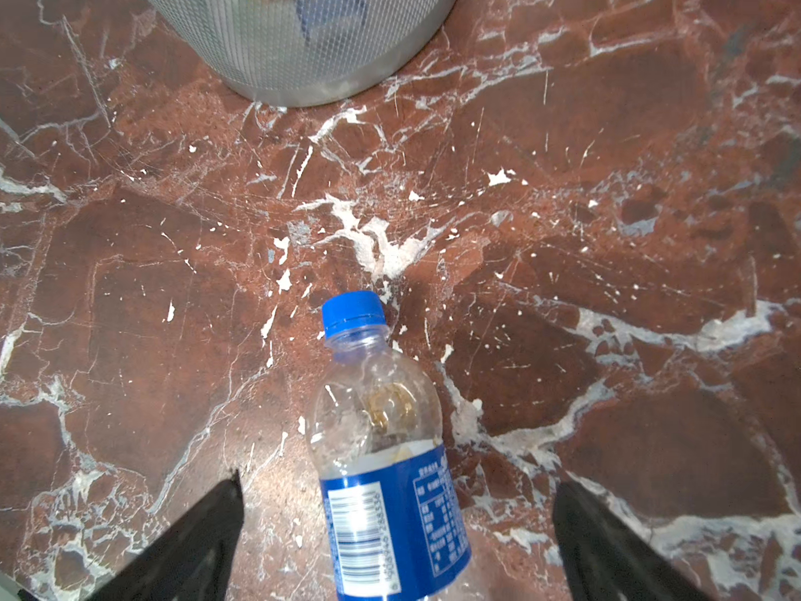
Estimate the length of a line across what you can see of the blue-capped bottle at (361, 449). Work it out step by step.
Actual span ~ 5.3 cm
Endpoints: (313, 459), (441, 435)
Span in the image = sqrt((441 - 313)**2 + (459 - 435)**2) = 130 px
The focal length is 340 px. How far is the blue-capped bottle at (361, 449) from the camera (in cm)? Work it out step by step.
Distance from the camera = focal length * actual span / span in the image = 340 * 5.3 / 130 = 13.9 cm
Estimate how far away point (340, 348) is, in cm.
15.9
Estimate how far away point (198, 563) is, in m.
0.074
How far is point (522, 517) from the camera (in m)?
0.163
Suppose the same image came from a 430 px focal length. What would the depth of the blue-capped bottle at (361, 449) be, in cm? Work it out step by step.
Distance from the camera = focal length * actual span / span in the image = 430 * 5.3 / 130 = 17.5 cm
